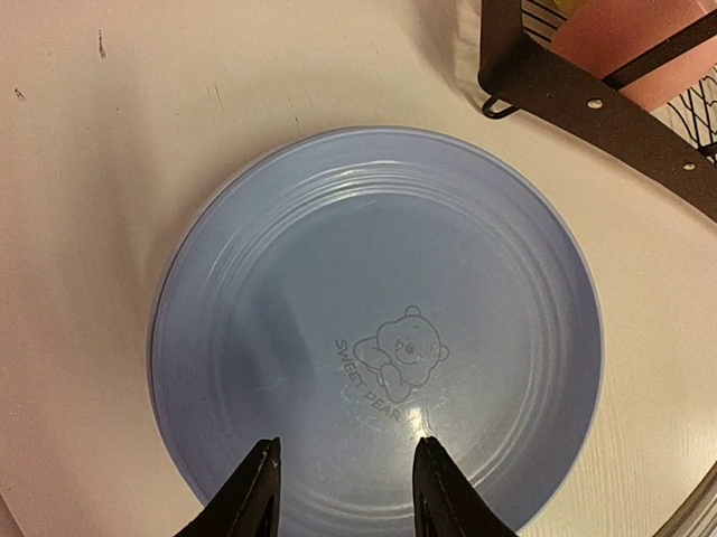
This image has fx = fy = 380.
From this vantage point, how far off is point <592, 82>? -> It's roughly 5.8 in from the lens.
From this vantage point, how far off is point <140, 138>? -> It's roughly 6.9 in from the lens.
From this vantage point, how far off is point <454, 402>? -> It's roughly 6.5 in from the lens.
